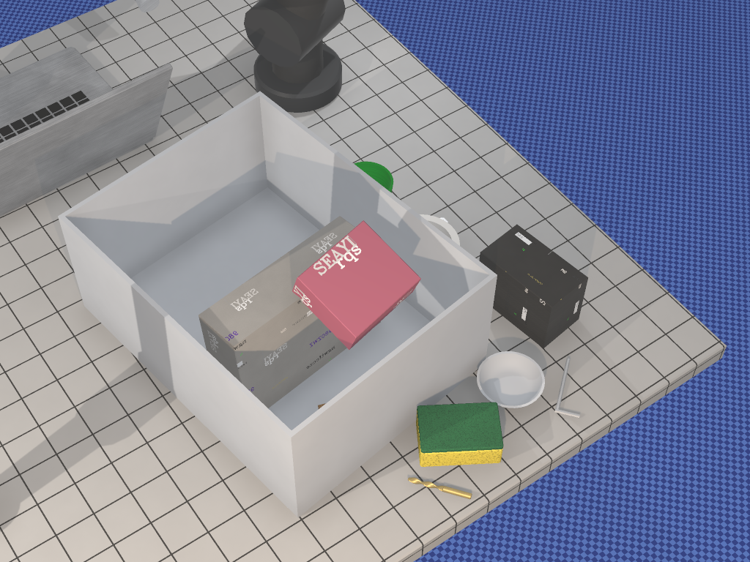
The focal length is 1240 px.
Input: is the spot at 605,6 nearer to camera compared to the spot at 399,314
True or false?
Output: False
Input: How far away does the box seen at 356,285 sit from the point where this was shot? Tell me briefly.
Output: I'd estimate 1.33 m.
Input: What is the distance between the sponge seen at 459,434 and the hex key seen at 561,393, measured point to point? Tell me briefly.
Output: Around 0.15 m.
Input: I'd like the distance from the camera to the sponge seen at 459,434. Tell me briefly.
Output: 1.38 m, roughly.
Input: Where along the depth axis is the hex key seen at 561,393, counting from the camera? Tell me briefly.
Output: Roughly 1.46 m.
